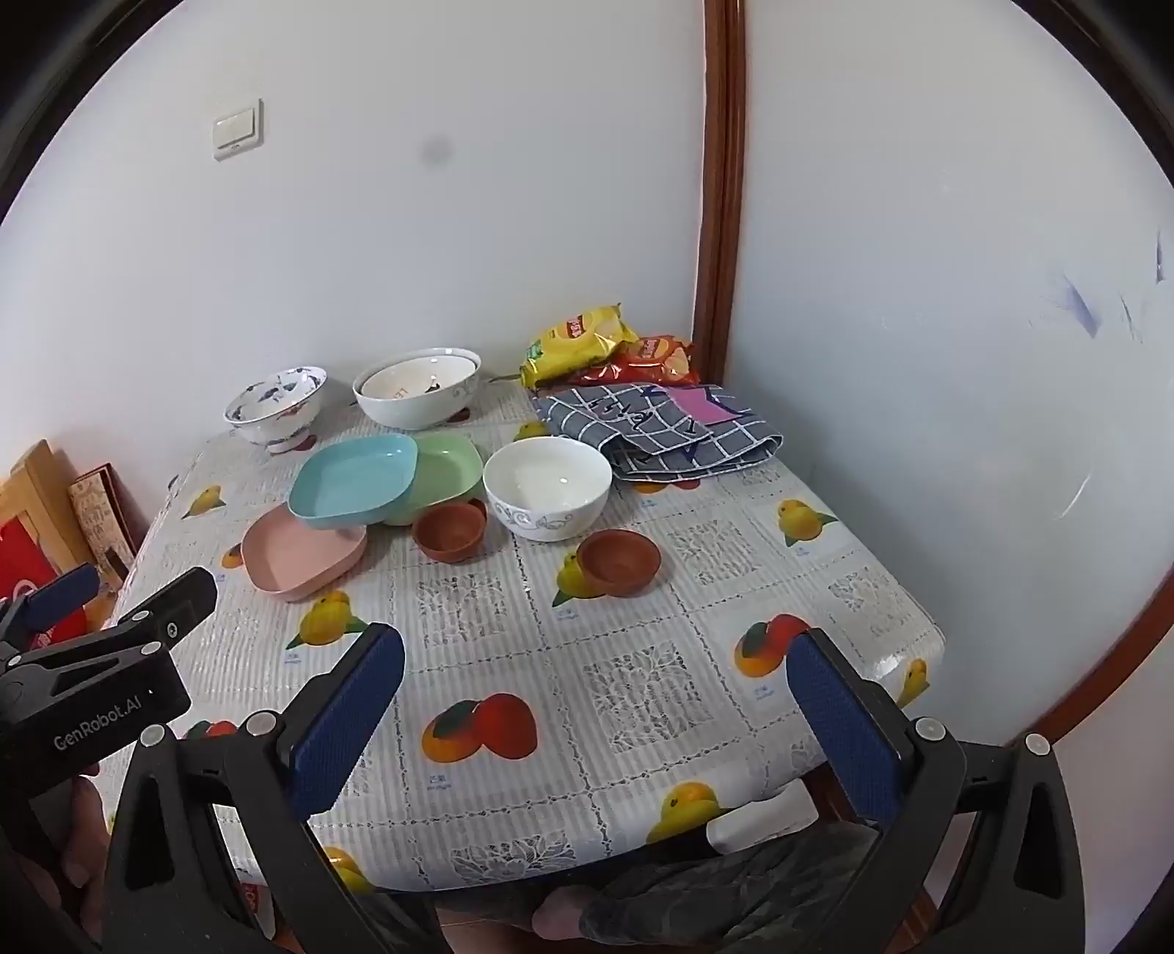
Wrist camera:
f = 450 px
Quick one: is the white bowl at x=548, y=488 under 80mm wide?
No
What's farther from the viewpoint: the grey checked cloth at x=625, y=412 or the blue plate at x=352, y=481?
The grey checked cloth
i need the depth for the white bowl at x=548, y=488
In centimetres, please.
Approx. 47cm
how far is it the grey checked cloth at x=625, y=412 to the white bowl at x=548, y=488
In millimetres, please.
Approx. 169mm
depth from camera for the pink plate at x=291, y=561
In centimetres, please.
Approx. 39cm
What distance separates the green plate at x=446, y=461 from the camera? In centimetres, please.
Approx. 53cm
